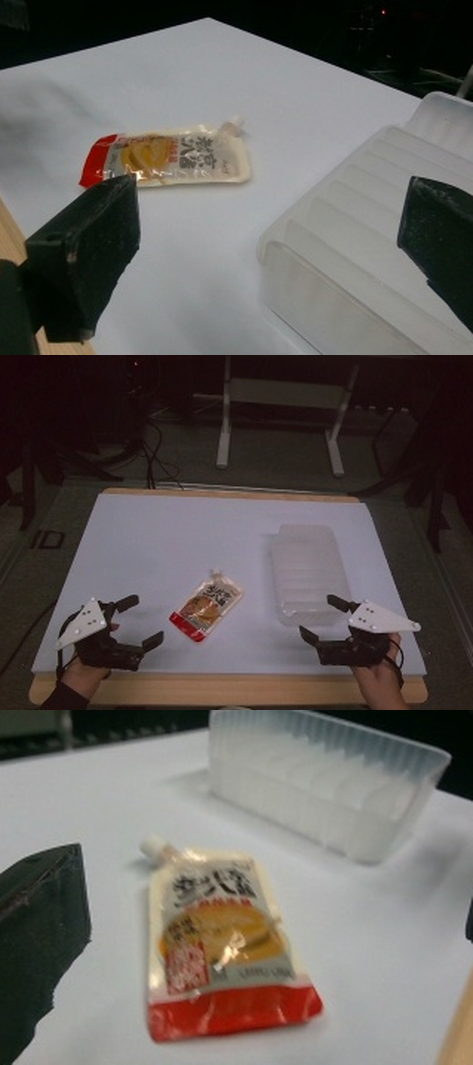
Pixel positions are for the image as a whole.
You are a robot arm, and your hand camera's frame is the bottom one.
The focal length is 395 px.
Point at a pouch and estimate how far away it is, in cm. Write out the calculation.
Pixel: (220, 944)
Edge pixels: (148, 942), (286, 940)
Size in the image = √((286 − 148)² + (942 − 940)²) = 138 px
Physical size ≈ 8.7 cm
Depth = focal length × physical size ÷ size in the image = 395 × 8.7 ÷ 138 = 24.9 cm
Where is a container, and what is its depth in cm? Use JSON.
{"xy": [328, 774], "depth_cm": 38.7}
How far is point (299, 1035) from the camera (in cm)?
21.0
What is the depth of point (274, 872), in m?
0.340
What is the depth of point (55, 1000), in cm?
20.6
